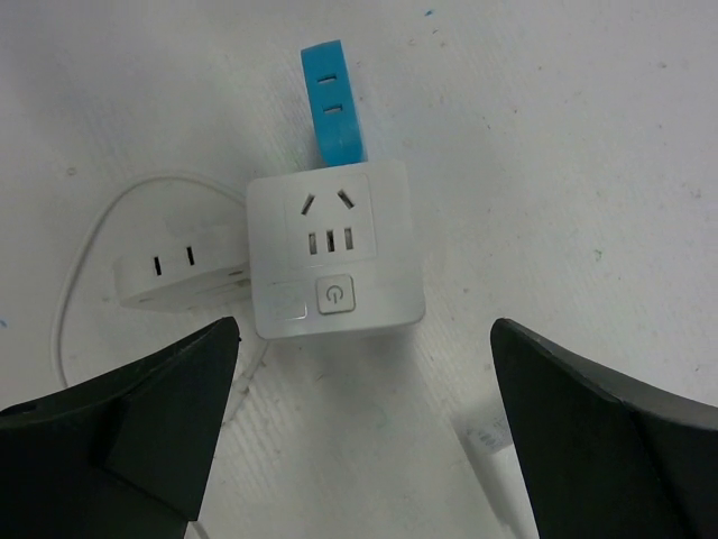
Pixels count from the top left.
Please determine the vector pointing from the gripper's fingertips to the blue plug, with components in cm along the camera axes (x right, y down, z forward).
[-1.1, -8.2, 1.3]
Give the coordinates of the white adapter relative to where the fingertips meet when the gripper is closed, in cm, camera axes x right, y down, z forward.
[-6.6, -2.0, 0.9]
